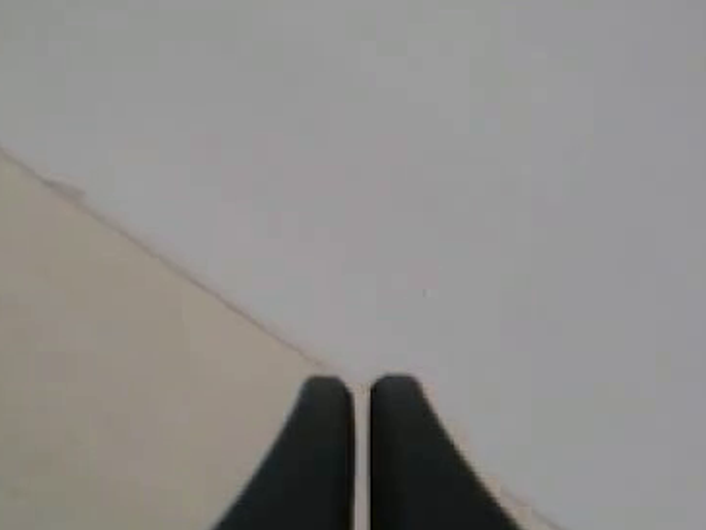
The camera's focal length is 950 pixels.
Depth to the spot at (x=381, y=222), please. about 468 millimeters
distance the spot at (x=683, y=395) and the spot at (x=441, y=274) about 129 millimeters
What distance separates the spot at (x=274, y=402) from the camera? about 522 millimeters
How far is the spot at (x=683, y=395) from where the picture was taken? about 462 millimeters
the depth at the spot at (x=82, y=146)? about 516 millimeters
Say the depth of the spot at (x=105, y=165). about 519 millimeters
